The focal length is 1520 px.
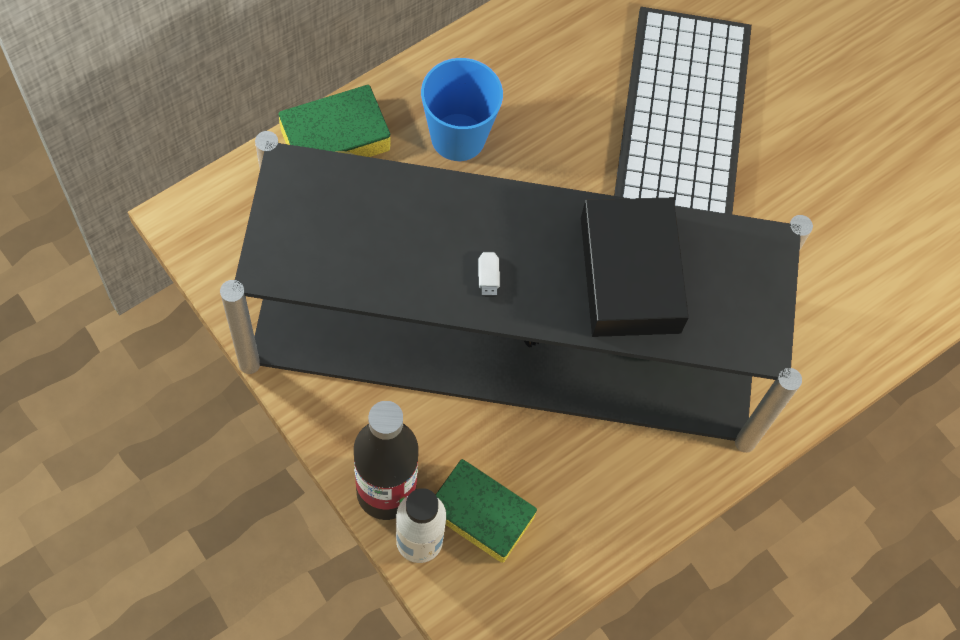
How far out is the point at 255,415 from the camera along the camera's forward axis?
2322 millimetres

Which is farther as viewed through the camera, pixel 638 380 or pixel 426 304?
pixel 638 380

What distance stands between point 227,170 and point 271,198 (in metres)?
0.24

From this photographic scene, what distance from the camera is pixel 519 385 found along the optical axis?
156.9cm

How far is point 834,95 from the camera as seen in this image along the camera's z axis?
68.26 inches

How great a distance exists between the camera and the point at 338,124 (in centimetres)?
164.3

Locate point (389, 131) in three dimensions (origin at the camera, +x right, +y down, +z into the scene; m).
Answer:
(-0.098, -0.204, 1.644)

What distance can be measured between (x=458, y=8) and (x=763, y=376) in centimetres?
103.8

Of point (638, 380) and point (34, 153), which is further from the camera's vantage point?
point (34, 153)

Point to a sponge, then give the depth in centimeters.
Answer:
(484, 510), 149.5 centimeters

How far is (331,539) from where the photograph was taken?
2.25 metres

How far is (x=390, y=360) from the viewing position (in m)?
1.57

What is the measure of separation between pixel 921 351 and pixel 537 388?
416 millimetres

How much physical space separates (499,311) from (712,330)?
0.20 meters

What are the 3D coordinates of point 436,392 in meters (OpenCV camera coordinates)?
(-0.045, 0.075, 1.566)

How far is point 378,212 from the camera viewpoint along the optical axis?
4.702ft

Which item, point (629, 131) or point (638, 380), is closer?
point (638, 380)

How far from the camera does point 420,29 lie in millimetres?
2228

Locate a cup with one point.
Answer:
[460,104]
